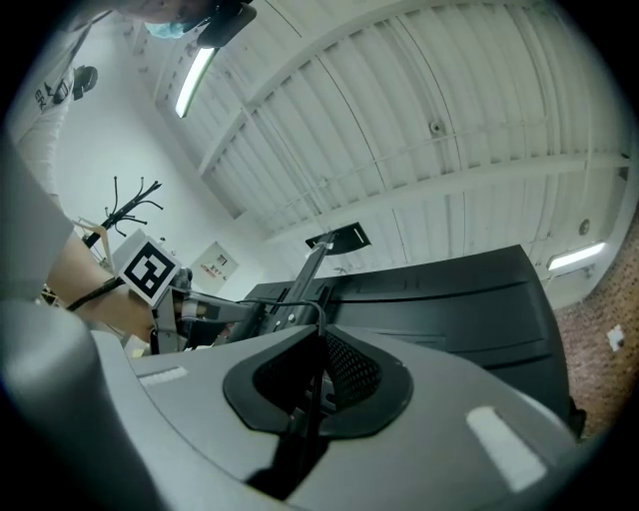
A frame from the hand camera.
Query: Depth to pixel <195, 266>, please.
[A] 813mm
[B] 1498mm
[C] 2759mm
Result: [B] 1498mm
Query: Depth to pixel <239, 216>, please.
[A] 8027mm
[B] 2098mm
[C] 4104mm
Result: [B] 2098mm
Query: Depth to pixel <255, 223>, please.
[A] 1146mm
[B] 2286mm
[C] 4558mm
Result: [B] 2286mm
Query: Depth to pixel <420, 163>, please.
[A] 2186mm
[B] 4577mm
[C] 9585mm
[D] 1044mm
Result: [D] 1044mm
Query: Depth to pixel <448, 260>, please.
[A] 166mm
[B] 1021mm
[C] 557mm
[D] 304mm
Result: [D] 304mm
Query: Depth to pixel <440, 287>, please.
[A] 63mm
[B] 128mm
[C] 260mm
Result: [C] 260mm
